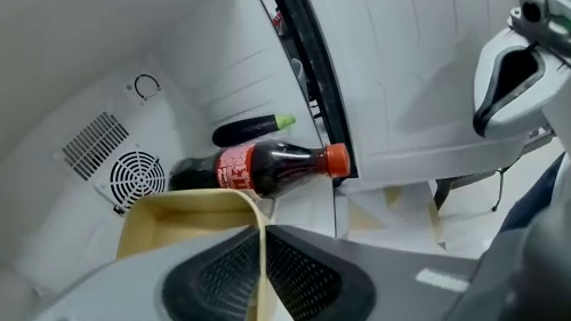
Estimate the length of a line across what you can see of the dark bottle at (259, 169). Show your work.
True span ≈ 5.1 cm
Endpoints: (259, 142), (259, 194)
Apparent span = 194 − 142 = 52 px
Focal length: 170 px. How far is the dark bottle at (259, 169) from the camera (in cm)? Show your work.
Depth = focal length × true span ÷ apparent span = 170 × 5.1 ÷ 52 = 16.7 cm
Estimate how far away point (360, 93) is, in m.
0.238
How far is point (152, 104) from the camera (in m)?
0.253
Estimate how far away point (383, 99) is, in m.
0.234
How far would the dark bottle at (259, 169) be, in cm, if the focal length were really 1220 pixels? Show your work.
Depth = focal length × true span ÷ apparent span = 1220 × 5.1 ÷ 52 = 119.7 cm
